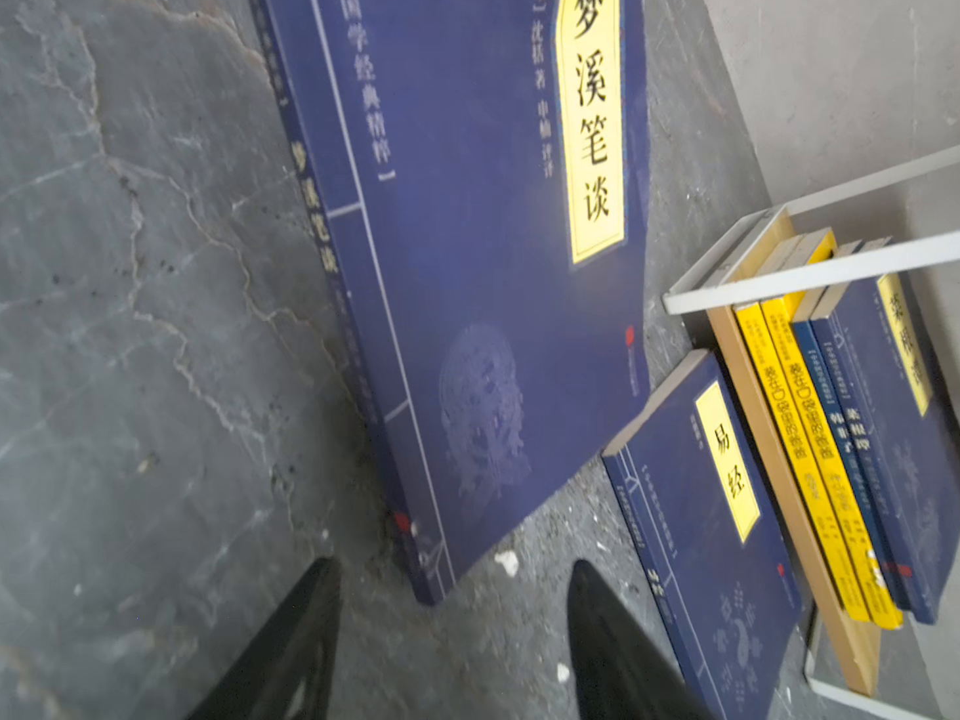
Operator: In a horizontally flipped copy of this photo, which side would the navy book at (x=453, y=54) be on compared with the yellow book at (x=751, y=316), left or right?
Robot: right
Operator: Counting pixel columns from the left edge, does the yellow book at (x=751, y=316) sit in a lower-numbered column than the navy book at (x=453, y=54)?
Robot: no
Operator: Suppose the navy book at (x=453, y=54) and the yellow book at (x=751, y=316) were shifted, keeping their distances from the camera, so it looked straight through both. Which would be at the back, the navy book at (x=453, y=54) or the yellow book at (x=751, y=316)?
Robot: the yellow book
